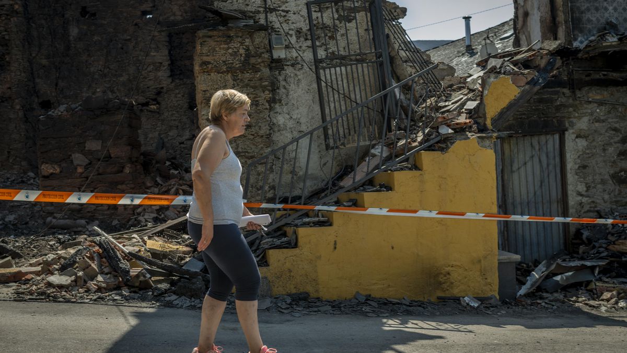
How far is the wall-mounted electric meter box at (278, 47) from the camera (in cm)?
778.5
